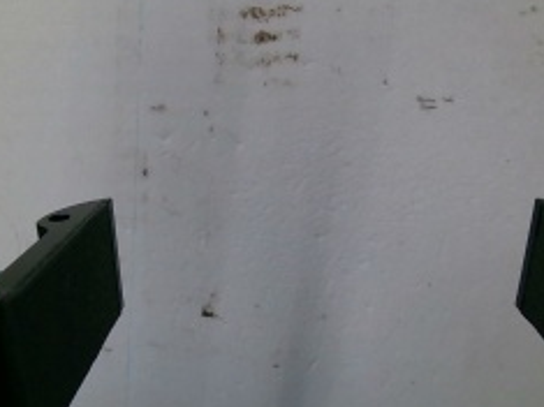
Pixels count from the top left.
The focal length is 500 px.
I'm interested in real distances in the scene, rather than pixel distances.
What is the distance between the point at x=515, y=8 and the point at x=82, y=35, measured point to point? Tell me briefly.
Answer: ~20.0 centimetres
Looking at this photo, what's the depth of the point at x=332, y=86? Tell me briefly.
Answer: Roughly 23.2 centimetres from the viewpoint.
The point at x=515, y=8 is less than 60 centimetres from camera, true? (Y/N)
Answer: Y
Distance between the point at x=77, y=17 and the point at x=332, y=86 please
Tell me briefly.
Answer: Best guess: 12.7 centimetres.
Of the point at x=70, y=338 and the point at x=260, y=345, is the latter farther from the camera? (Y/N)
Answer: Y
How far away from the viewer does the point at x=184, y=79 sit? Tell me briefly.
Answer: Looks like 24.0 centimetres.
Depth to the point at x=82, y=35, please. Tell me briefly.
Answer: About 24.4 centimetres.
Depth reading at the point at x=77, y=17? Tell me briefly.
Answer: 24.3 centimetres from the camera.
